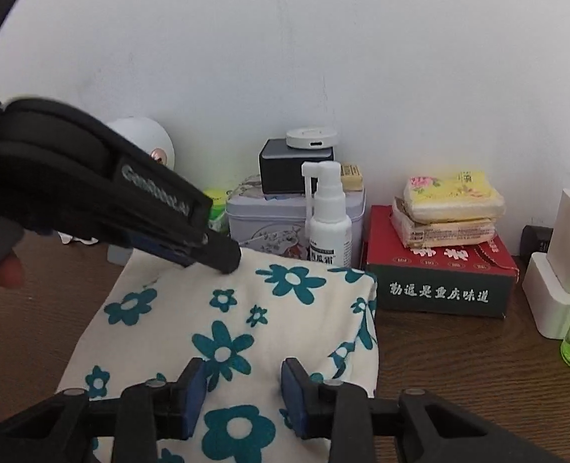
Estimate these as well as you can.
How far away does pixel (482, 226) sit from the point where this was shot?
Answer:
It's 0.241 meters away.
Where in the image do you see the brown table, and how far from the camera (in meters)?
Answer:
(469, 365), 0.191 meters
